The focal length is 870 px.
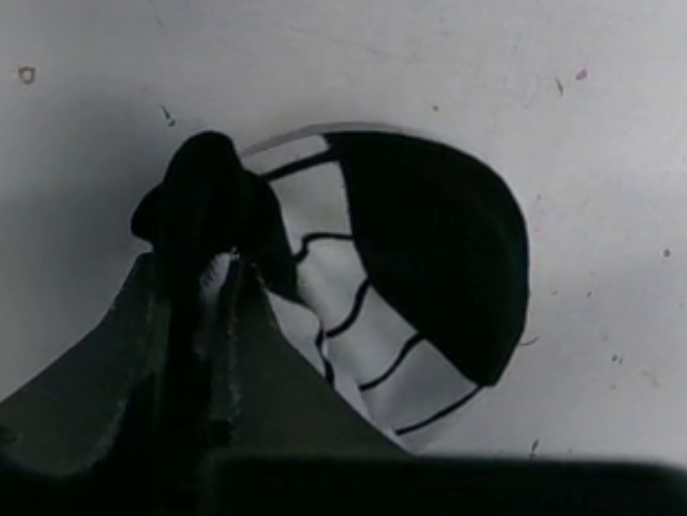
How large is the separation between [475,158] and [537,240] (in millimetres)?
33

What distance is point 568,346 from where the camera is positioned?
235 millimetres

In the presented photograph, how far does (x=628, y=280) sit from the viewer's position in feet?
0.778

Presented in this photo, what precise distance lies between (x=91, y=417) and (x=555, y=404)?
0.596ft

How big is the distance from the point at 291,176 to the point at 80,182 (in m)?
0.041

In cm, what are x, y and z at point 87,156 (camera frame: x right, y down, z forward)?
(-4.3, -1.7, 14.2)

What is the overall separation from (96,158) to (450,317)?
0.298 ft

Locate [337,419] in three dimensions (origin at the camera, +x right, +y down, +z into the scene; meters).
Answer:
(-0.001, 0.015, 0.084)

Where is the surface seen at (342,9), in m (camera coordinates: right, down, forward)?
(0.000, -0.046, 0.157)

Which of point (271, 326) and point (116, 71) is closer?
point (271, 326)

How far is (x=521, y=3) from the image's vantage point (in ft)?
0.590

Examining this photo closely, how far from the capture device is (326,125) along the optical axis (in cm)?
16.6

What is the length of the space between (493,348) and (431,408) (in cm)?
2.1

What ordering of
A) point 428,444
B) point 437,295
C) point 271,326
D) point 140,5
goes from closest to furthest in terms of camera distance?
point 271,326
point 140,5
point 437,295
point 428,444

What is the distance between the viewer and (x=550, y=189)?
20.7 cm

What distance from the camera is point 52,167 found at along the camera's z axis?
0.457 feet

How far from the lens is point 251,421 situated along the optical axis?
0.268 feet

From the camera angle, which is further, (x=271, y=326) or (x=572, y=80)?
(x=572, y=80)

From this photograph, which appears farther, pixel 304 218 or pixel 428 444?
pixel 428 444

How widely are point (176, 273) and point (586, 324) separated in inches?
5.31

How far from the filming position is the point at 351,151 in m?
0.169

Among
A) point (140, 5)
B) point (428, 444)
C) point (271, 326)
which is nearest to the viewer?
point (271, 326)

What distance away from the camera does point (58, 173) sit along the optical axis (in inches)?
5.54
